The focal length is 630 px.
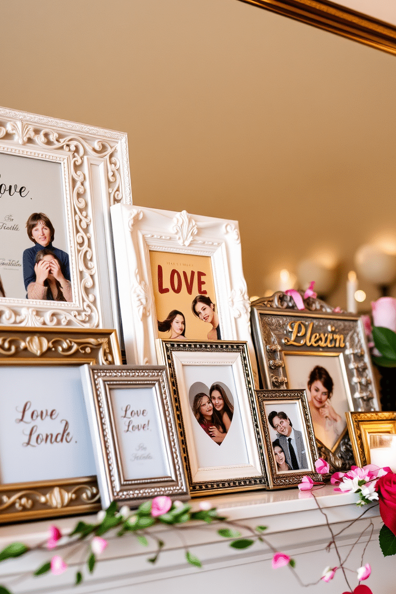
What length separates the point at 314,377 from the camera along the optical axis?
124cm

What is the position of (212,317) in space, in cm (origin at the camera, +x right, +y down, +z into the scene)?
(2, 4, 110)

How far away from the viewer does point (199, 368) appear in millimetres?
1015

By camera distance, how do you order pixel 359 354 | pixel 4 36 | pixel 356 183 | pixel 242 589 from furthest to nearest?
pixel 356 183
pixel 359 354
pixel 4 36
pixel 242 589

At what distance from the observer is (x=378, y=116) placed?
1668 mm

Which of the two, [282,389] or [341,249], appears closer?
[282,389]

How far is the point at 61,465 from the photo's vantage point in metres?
0.84

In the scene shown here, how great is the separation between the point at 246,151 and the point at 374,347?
1.78 ft

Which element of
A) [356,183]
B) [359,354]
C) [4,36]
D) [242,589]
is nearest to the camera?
[242,589]

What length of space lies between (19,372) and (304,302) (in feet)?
2.15

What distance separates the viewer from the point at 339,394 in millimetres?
1261

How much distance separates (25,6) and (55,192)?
40 centimetres

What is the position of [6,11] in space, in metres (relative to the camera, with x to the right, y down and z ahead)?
(-0.35, -0.52, 1.12)

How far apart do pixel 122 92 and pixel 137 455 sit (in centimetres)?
74

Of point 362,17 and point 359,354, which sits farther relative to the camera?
point 362,17

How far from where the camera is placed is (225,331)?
1.11 metres

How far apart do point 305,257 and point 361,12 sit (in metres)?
0.75

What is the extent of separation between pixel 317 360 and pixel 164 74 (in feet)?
2.22

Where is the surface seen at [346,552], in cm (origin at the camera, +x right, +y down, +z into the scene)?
(25, 42, 105)

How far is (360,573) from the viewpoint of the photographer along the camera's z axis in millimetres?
917

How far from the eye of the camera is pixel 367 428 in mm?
1192

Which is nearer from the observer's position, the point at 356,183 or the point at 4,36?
the point at 4,36

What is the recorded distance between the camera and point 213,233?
45.4 inches
